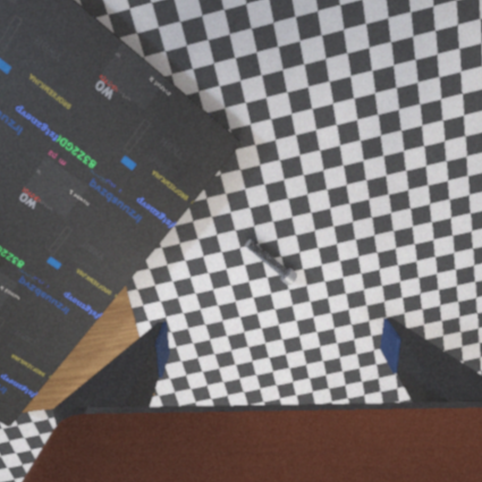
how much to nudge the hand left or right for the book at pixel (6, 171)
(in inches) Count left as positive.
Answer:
+5.5
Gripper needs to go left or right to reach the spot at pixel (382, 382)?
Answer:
right
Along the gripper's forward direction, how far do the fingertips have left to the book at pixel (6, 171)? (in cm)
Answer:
6.3
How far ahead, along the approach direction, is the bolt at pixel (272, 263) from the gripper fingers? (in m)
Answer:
0.070
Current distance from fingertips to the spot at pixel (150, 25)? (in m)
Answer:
0.164
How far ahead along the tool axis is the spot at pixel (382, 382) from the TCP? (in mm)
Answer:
77
